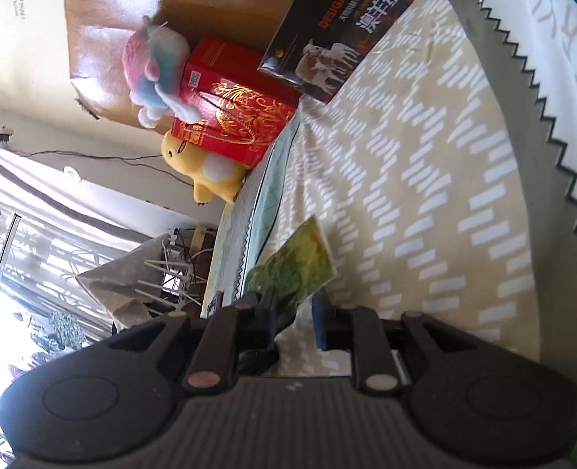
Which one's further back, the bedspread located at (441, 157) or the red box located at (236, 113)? The red box.
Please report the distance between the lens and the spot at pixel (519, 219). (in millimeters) 74 mm.
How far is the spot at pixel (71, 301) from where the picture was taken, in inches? 68 in.
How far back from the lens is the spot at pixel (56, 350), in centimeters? 138 cm.
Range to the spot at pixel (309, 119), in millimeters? 320 mm.
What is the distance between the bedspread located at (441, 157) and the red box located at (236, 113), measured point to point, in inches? 17 in.
